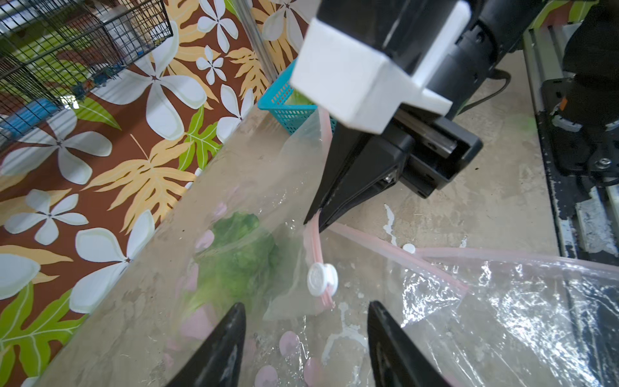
Prompt: Is the tool tip left of the blue basket located at 291,114? Reply YES or NO.
Response: NO

Prompt: In the direction the gripper is pointing, how far off is the blue basket located at 291,114? (in millimeters) No need to be exact.
Response: 426 mm

